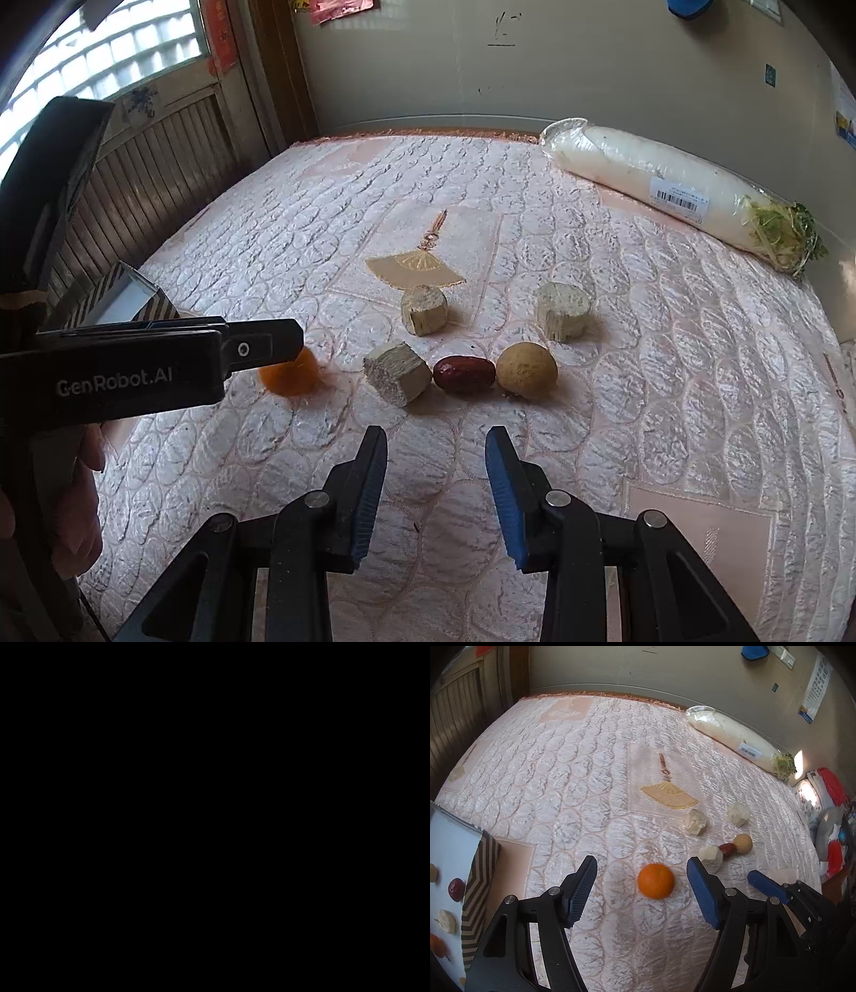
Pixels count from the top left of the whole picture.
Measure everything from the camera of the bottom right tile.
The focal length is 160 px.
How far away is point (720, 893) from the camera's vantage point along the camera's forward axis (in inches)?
2.89

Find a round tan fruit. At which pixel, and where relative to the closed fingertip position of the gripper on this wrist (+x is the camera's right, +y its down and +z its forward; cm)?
[743, 843], offset (12.5, -0.6, 3.8)

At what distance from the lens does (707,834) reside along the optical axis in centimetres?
18.8

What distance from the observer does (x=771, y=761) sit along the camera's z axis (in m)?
0.281

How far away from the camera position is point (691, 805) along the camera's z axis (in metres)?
0.205

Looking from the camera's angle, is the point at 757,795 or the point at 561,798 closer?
the point at 561,798

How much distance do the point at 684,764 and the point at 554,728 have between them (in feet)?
0.788

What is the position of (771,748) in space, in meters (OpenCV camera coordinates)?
(0.309, -0.169, 0.270)

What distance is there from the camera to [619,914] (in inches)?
4.94

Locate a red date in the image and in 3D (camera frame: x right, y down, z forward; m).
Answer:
[727,849], at (0.097, 0.033, 0.165)

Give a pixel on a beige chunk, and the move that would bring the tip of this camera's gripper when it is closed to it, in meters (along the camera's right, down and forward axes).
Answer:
(710,860), offset (0.067, 0.004, 0.014)

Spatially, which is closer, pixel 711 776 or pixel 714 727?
pixel 711 776

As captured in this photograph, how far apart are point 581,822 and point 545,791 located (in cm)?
6.4

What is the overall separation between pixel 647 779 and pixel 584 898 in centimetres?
16.7

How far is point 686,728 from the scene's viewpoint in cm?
32.1

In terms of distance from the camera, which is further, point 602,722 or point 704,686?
point 704,686

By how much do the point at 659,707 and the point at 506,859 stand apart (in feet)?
1.479

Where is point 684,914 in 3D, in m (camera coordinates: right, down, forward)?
(0.042, 0.091, 0.135)

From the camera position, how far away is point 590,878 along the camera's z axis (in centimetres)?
10.1

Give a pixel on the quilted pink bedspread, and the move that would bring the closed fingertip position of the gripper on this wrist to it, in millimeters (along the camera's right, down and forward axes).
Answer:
(563, 766), offset (-104, -107, 63)

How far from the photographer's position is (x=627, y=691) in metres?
0.486

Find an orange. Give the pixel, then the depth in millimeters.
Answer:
(655, 884), 127 millimeters
